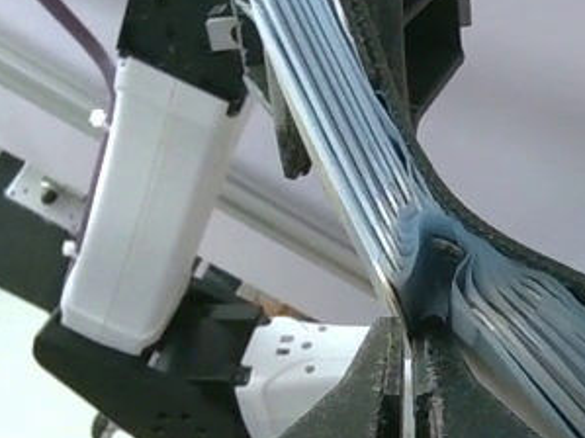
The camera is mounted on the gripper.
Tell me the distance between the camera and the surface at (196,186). 15.2 inches
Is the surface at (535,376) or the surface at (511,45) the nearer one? the surface at (535,376)
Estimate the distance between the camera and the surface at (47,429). 106.8 inches
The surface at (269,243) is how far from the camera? 31.7 inches
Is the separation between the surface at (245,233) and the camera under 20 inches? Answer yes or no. no
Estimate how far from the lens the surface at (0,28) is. 29.9 inches
